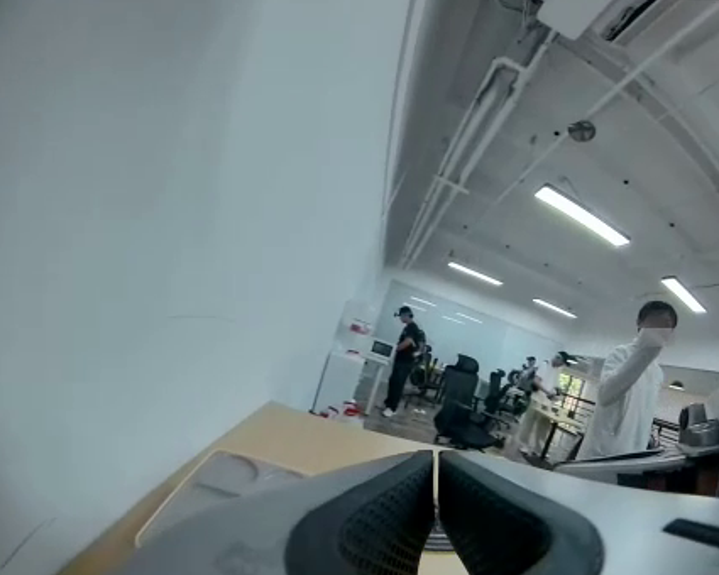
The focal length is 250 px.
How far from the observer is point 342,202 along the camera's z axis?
1059 mm

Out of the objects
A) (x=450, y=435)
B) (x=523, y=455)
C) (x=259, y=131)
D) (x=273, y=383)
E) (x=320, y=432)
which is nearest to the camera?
(x=259, y=131)

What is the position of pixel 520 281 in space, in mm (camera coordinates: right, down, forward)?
(3170, -205, 4473)

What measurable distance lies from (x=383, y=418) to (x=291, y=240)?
119.08 inches

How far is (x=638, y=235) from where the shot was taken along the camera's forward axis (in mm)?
2262

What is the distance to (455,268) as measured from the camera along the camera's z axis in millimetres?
4683

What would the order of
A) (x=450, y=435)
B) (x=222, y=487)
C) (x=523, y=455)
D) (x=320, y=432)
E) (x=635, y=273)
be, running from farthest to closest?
(x=635, y=273) > (x=523, y=455) > (x=450, y=435) > (x=320, y=432) > (x=222, y=487)

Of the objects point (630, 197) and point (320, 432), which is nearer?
point (320, 432)

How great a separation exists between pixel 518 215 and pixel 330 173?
3857 mm

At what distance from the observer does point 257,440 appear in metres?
0.61

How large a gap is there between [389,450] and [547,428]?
3.29m

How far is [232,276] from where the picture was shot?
500mm

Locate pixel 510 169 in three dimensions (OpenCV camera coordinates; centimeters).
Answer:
(181.3, -158.4, 280.8)

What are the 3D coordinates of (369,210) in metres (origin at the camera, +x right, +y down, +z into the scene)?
(0.055, -0.500, 1.679)

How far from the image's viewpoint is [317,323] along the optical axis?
1.36 m

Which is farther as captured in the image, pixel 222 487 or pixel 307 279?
pixel 307 279

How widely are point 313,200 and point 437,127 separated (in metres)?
2.60

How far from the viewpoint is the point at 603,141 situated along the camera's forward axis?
5.448 feet

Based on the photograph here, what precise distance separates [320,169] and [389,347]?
279.0 cm

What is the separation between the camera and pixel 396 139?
1.55m

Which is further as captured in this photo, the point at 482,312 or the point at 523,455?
the point at 482,312

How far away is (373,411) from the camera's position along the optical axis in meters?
3.23

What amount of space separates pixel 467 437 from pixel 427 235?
280.9 cm
